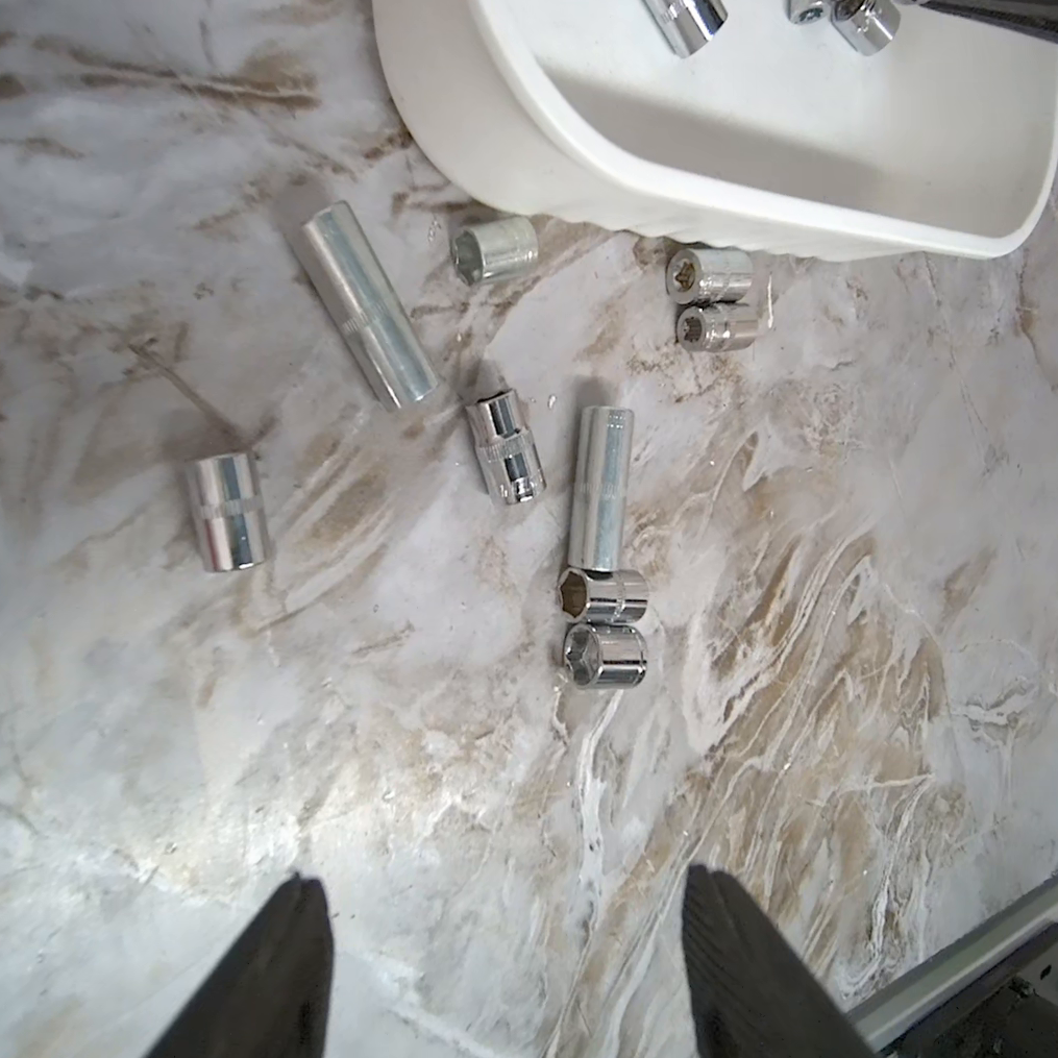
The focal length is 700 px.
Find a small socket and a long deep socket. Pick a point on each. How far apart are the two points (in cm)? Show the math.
Small socket: pixel (706, 272), depth ≈ 23.0 cm
Long deep socket: pixel (330, 242), depth ≈ 16.4 cm
Offset across the image ≈ 10.7 cm
Depth offset = 23.0 - 16.4 = 6.6 cm
Distance = √(offset across the image² + depth offset²) = √(10.7² + 6.6²) = 12.6 cm
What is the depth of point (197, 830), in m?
0.17
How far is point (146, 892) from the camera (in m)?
0.17
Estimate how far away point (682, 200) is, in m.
0.15
